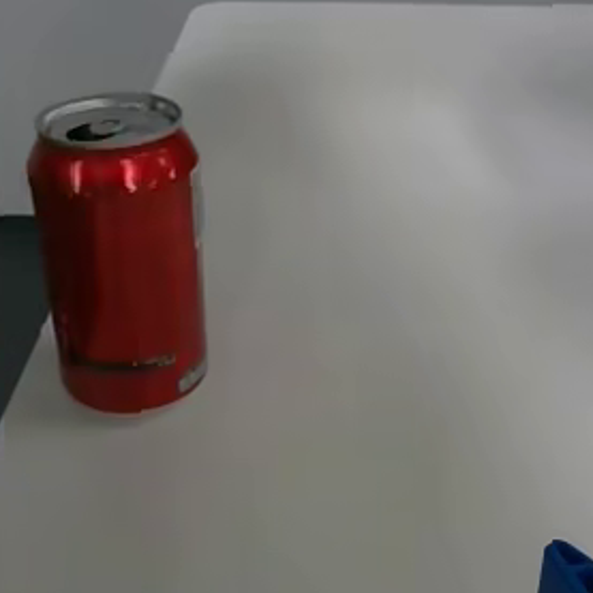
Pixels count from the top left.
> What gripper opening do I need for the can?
6 centimeters
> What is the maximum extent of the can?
13 centimeters
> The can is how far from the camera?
30 centimeters
